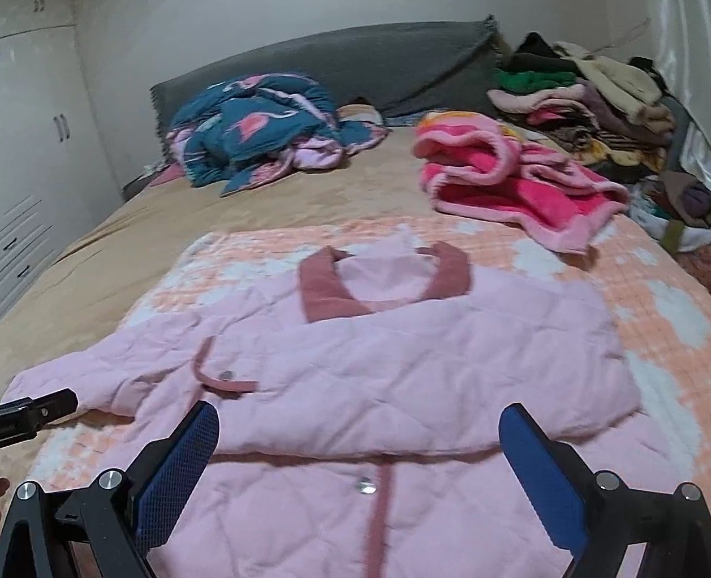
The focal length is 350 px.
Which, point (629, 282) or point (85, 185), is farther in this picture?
point (85, 185)

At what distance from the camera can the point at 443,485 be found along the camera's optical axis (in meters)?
0.228

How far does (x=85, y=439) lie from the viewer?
32.1cm

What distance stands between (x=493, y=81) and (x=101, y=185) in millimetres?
2912

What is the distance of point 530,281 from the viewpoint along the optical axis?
418mm

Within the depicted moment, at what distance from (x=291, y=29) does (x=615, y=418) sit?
2.381 m

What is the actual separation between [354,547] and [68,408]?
0.231 m

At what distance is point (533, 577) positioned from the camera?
0.149 meters

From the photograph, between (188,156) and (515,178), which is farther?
(188,156)

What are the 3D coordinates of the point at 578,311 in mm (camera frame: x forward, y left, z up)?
(309, -233, -21)

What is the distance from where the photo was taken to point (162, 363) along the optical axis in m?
0.375

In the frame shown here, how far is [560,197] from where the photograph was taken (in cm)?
52.8

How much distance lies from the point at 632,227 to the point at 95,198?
10.298 feet

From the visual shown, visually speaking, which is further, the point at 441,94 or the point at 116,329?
the point at 441,94

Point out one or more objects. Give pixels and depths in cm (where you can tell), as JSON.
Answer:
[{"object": "pink quilted jacket", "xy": [395, 369], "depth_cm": 29.8}, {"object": "blue patterned garment", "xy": [259, 126], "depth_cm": 111.1}, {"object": "orange-and-white checked blanket", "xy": [701, 346]}, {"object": "bright pink fleece", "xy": [513, 176], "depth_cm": 65.8}]

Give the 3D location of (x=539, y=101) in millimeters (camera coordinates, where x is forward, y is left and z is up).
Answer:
(1232, -812, 853)

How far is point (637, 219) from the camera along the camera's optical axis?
1.095 meters

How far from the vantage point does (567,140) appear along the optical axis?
1.227 meters
